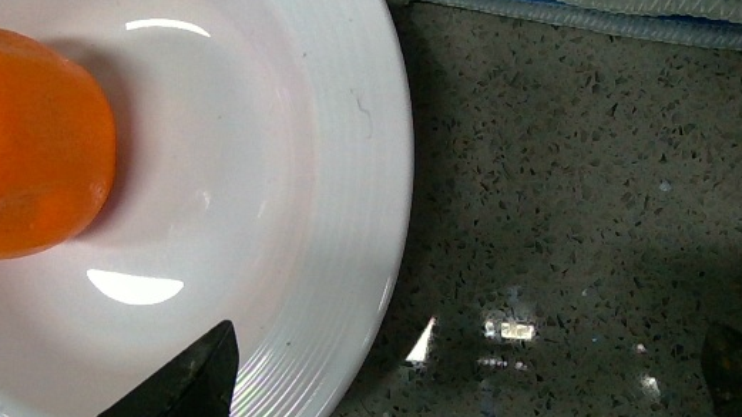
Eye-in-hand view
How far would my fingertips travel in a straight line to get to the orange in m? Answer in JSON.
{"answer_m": 0.138}
